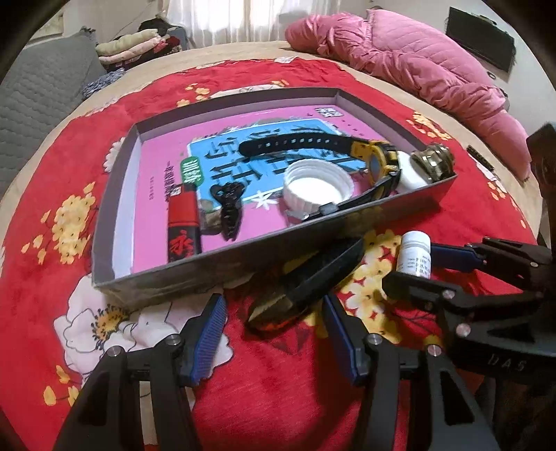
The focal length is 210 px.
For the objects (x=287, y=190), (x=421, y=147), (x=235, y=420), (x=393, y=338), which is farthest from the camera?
(x=421, y=147)

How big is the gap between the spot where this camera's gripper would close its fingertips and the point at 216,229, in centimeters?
6.0

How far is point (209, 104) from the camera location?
22.0 centimetres

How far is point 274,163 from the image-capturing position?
17.8 cm

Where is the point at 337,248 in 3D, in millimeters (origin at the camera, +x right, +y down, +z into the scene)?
(37, 4, 126)

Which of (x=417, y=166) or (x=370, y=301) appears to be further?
(x=417, y=166)

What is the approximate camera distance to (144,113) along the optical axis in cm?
24.5

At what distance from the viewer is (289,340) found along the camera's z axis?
0.372 ft

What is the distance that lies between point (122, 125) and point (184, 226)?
0.30 metres

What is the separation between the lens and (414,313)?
0.12m

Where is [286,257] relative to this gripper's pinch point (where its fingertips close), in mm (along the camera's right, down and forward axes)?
(7, -25, 0)

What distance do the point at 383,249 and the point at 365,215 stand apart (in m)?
0.04

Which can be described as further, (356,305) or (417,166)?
(417,166)

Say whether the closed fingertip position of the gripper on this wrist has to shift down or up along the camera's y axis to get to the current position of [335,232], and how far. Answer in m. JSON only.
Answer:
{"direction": "up", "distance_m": 0.041}

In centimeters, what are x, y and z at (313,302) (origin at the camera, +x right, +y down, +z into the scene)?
(2.1, 3.3, 11.4)

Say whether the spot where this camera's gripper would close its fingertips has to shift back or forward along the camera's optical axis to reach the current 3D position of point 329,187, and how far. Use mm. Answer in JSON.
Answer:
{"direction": "forward", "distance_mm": 22}

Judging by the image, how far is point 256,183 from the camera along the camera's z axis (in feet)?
0.54

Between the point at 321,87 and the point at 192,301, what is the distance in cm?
31.8

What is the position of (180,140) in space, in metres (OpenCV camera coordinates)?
(-0.109, -0.118, 0.207)

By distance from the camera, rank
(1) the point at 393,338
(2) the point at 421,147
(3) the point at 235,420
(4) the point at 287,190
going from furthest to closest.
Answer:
(2) the point at 421,147 > (4) the point at 287,190 > (1) the point at 393,338 > (3) the point at 235,420

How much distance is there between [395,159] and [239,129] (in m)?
0.17

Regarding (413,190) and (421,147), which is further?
(421,147)

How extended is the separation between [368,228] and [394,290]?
4.9 centimetres

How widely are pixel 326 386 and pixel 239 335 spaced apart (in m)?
0.06

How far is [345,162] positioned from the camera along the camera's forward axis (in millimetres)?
185

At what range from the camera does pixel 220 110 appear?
0.23 meters

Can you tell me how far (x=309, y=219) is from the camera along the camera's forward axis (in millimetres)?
120
